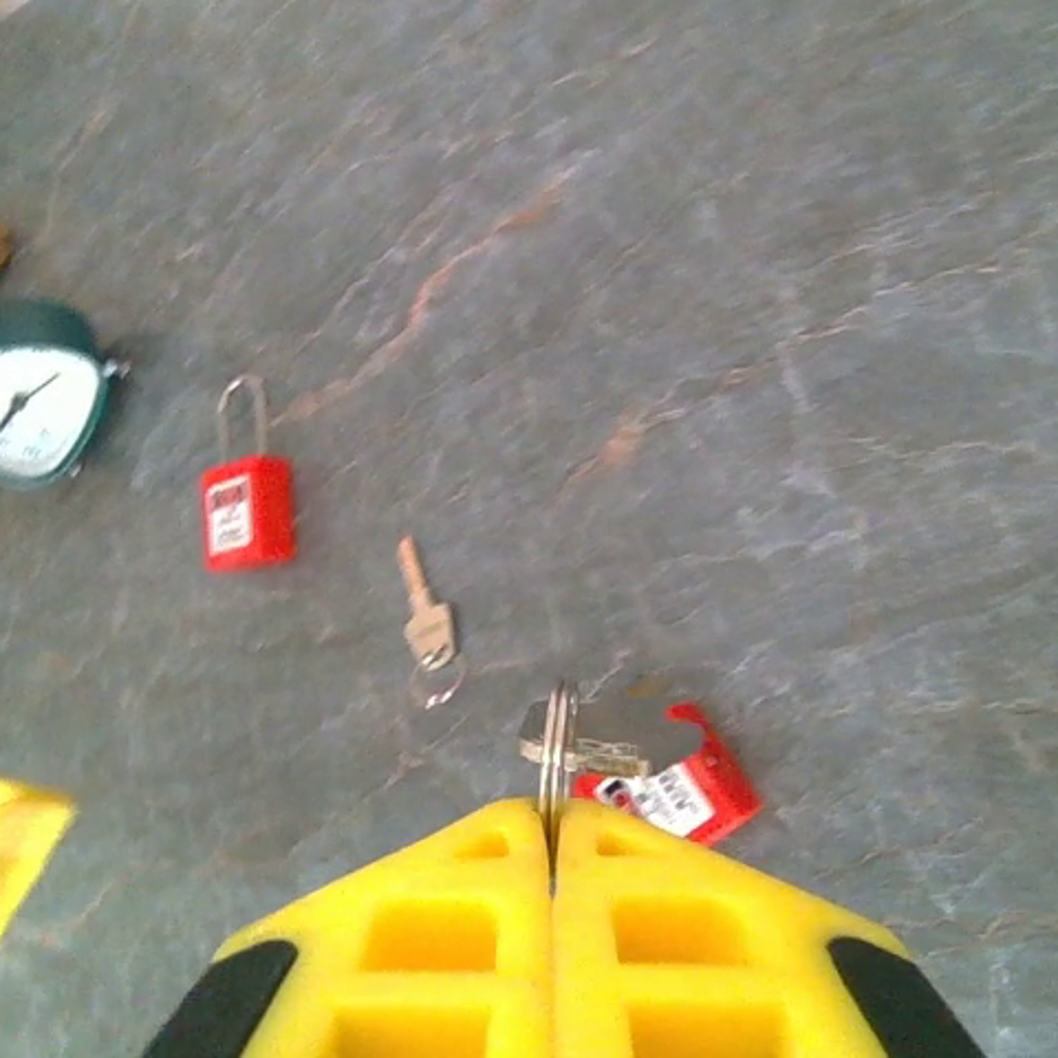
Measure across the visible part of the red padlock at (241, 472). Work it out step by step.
Real size ≈ 4.0 cm
Endpoints: (204, 475), (292, 470)
Size in pixels = √((292 - 204)² + (475 - 470)²) = 88 px
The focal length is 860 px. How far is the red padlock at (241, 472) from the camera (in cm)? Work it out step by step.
Depth = focal length · real size / size in pixels = 860 · 4.0 / 88 = 39.1 cm
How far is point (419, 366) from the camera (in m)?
0.349
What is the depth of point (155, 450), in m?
0.445
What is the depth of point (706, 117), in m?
0.287
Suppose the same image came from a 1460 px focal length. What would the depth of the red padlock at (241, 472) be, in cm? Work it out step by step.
Depth = focal length · real size / size in pixels = 1460 · 4.0 / 88 = 66.4 cm
